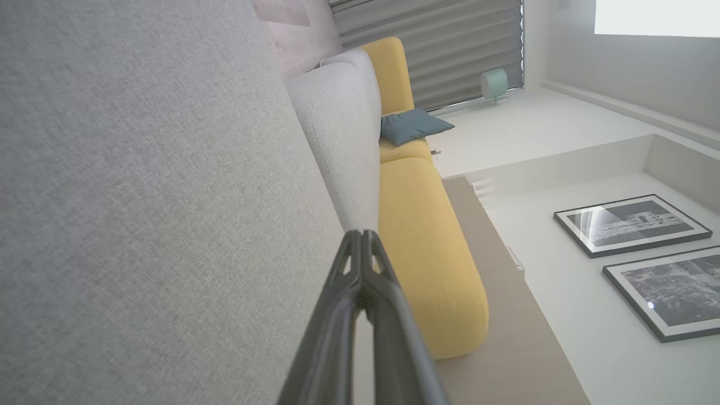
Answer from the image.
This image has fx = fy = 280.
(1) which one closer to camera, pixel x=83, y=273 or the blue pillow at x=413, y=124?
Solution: pixel x=83, y=273
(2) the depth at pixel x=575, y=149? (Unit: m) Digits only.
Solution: 1.9
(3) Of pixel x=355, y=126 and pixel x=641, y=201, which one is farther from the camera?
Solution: pixel x=641, y=201
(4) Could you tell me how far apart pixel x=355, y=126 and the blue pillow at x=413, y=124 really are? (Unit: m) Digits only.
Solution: 1.2
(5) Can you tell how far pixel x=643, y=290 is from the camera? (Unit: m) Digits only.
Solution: 1.2
